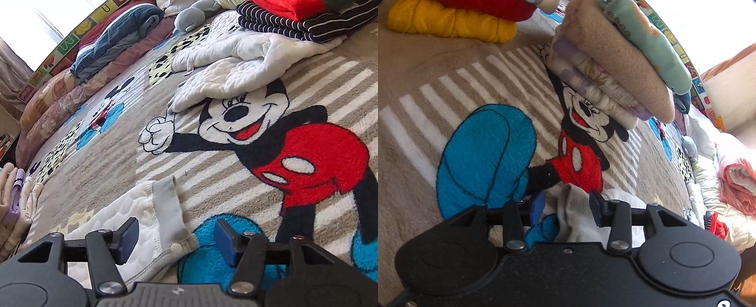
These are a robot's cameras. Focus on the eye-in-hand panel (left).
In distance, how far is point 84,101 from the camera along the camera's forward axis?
3.415 feet

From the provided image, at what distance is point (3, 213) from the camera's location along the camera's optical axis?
352mm

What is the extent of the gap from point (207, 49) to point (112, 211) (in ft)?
0.985

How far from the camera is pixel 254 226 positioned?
140mm

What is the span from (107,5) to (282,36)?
4.635 ft

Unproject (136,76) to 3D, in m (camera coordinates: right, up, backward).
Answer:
(-0.170, 0.256, -0.698)

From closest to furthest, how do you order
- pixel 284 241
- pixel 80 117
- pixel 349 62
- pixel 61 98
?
1. pixel 284 241
2. pixel 349 62
3. pixel 80 117
4. pixel 61 98

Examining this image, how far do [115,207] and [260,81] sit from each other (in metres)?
0.207

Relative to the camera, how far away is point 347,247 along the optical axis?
9.5cm

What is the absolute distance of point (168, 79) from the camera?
0.463 meters

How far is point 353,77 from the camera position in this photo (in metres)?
0.168

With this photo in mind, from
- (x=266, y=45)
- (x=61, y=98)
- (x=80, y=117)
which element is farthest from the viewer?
(x=61, y=98)

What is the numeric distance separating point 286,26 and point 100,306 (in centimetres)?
32.7

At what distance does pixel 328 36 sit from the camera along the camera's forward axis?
0.201m

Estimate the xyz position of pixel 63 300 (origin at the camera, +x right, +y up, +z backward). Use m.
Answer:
(-0.032, -0.037, -0.042)

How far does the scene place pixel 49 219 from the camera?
35.7 centimetres

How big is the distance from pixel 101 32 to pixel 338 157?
4.450ft

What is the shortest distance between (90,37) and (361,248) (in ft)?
5.006

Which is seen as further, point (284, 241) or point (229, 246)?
point (284, 241)

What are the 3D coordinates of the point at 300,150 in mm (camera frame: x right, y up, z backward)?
(87, 3, -160)

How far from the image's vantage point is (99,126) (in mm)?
538

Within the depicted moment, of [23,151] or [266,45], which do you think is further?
[23,151]

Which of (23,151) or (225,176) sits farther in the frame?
(23,151)
